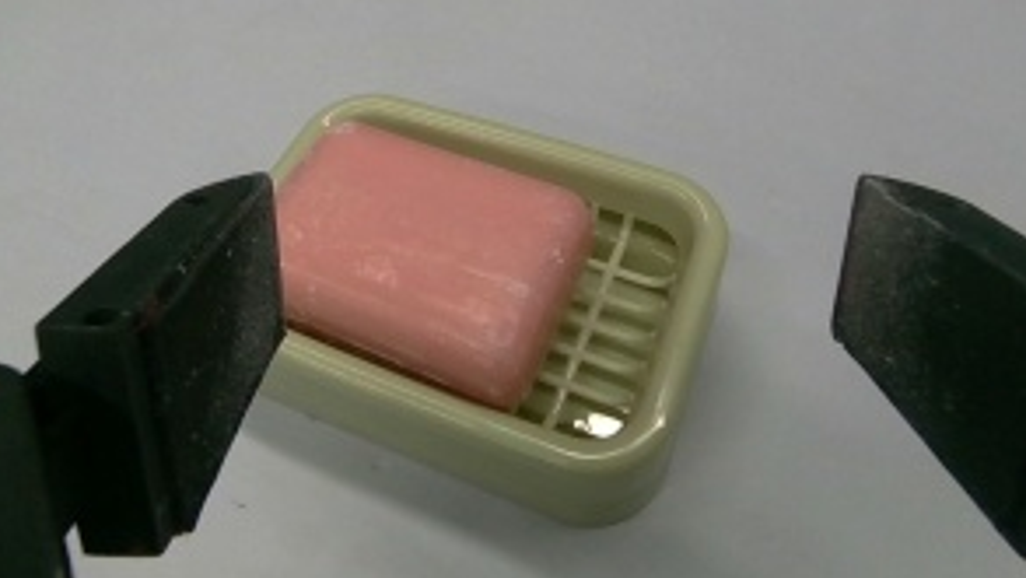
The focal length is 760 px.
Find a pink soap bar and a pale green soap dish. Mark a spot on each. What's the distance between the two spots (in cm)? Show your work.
Pink soap bar: pixel (432, 239), depth ≈ 17.7 cm
Pale green soap dish: pixel (572, 453), depth ≈ 15.7 cm
Offset across the image ≈ 5.3 cm
Depth offset = 17.7 - 15.7 = 2.0 cm
Total distance = √(offset across the image² + depth offset²) = √(5.3² + 2.0²) = 5.7 cm
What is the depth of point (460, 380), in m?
0.166
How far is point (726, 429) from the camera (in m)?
0.191
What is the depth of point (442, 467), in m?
0.184
